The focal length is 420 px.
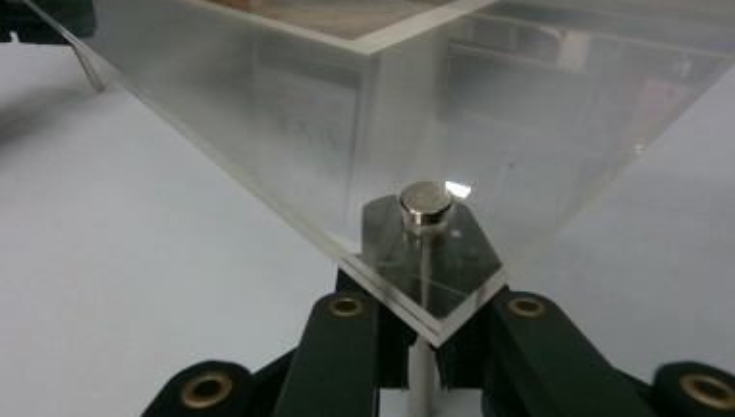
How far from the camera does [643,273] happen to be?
12.8 cm

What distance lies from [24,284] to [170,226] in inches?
2.57

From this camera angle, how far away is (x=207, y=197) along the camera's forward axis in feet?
0.627

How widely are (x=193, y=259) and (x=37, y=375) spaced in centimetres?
6.3

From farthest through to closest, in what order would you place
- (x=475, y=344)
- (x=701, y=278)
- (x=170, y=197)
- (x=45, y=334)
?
(x=170, y=197), (x=45, y=334), (x=701, y=278), (x=475, y=344)

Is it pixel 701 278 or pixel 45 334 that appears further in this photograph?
pixel 45 334

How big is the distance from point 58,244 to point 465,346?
0.195 m

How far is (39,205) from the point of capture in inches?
8.50

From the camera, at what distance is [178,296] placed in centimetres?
15.4

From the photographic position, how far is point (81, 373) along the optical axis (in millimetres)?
142

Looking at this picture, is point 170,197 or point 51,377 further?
point 170,197

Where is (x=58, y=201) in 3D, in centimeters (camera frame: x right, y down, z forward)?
(-15.6, -0.3, 21.4)

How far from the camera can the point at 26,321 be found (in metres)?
0.164

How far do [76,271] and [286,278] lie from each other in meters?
0.096

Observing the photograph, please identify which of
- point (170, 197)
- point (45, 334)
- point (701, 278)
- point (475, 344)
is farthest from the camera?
point (170, 197)

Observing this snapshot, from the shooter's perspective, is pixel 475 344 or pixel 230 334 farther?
pixel 230 334

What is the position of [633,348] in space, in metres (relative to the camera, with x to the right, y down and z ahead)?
(0.074, 0.039, 0.114)

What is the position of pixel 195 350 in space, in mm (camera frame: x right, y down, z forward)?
(-56, 46, 138)

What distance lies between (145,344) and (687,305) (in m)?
0.171

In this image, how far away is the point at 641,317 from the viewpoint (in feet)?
0.390

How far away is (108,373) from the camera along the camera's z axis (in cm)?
14.0

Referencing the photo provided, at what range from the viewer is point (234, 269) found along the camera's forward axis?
6.17 inches
